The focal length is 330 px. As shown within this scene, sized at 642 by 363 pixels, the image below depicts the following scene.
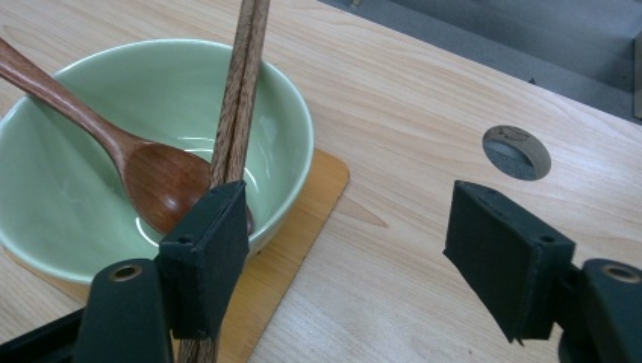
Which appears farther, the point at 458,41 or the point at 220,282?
the point at 458,41

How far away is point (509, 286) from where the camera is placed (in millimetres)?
72

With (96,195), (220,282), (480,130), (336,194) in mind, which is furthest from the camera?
(480,130)

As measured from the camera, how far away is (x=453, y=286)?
179mm

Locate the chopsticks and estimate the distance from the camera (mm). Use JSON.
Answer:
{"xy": [241, 91], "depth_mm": 145}

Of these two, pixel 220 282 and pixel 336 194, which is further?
pixel 336 194

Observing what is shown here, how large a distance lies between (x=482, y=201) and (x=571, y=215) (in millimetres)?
179

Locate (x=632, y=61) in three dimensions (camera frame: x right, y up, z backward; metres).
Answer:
(1.287, 0.495, -1.350)

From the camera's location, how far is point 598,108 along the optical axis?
1.178 m

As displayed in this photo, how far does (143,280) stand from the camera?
0.061m

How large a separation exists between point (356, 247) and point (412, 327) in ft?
0.162

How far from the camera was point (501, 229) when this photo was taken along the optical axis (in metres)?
0.074

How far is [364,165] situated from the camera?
0.217m

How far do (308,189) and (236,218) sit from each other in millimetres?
115

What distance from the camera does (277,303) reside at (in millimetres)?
162

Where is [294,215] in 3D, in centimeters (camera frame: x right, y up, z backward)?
(-1.4, -2.0, -18.9)

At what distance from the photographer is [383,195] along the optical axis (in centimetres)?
20.6
